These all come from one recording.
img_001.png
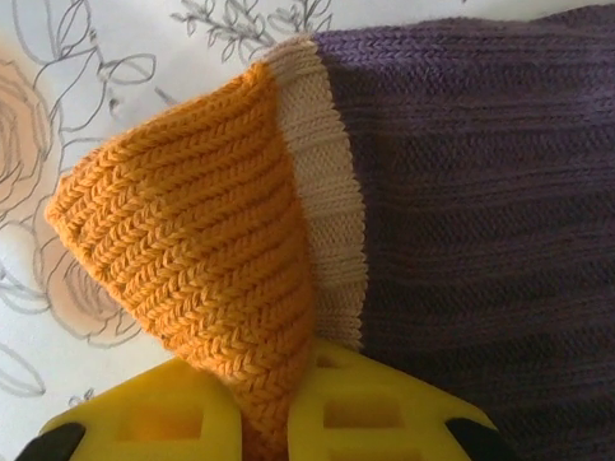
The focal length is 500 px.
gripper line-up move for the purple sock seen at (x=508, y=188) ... Right by 4.2 cm / up by 3.4 cm
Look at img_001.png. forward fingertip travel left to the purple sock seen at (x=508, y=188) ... 0.6 cm
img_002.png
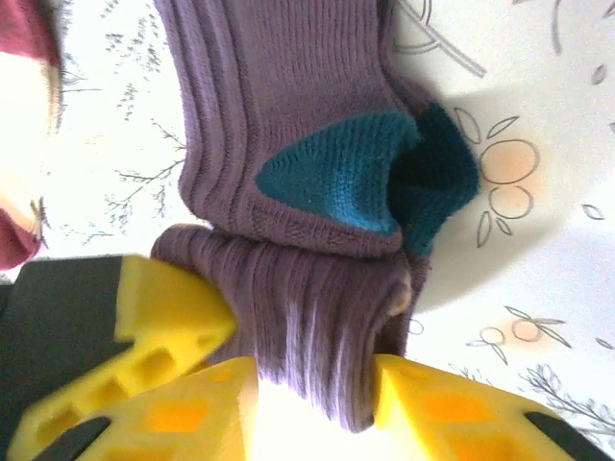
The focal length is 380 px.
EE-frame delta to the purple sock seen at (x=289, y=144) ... Left by 0.7 cm / up by 4.8 cm / forward by 4.0 cm
